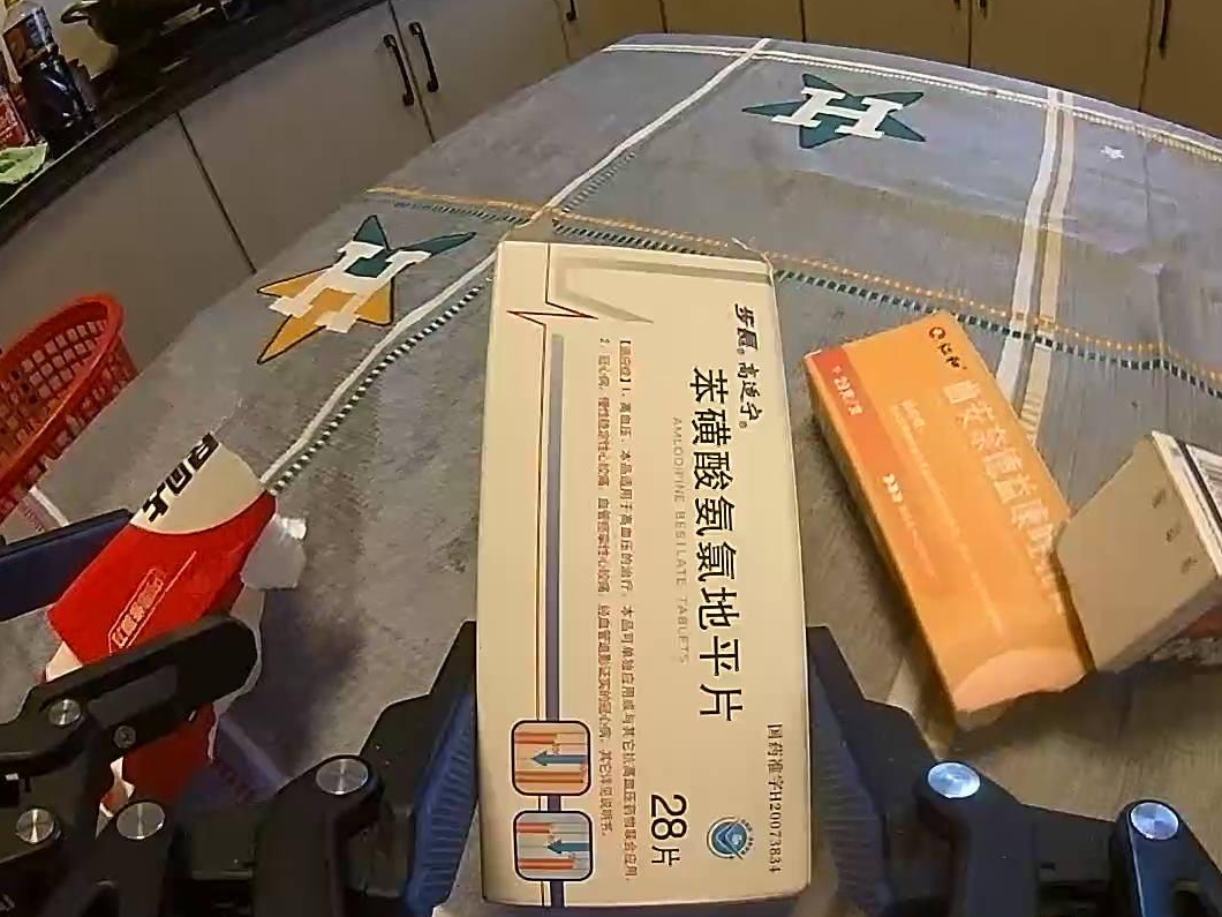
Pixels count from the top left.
**Question:** Is less or more of the grey box at x=1185, y=549 found on the photo's left half than on its right half?
**Answer:** less

**Question:** The grey box at x=1185, y=549 would end up on which side, right or left, if the picture were turned through 360°?
**Answer:** right

**Question:** A hand reaching in from which edge of the photo is less likely to knock the orange box at x=932, y=515, right or left?
**Answer:** left

